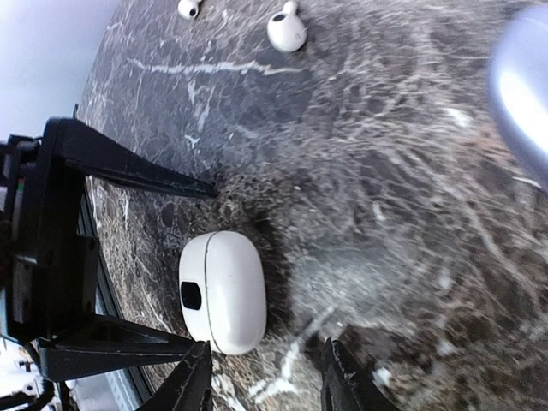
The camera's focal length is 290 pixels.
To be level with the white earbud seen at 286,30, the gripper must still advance 67 millimetres.
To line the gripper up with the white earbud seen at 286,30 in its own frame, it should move 8 millimetres to the right and 107 millimetres up.
